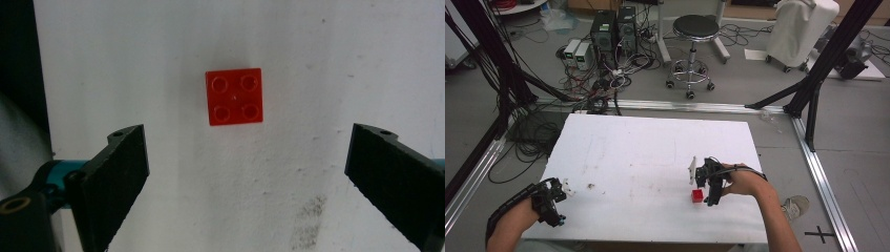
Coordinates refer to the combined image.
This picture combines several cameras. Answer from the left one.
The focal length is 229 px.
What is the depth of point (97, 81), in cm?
16.4
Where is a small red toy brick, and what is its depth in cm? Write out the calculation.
Position in the image: (234, 96)
Edges: (206, 98), (261, 95)
Apparent span = √((261 − 206)² + (98 − 95)²) = 55 px
Real span ≈ 3.5 cm
Depth = focal length × real span ÷ apparent span = 229 × 3.5 ÷ 55 = 14.6 cm
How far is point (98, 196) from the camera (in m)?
0.07
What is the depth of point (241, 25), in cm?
16.1
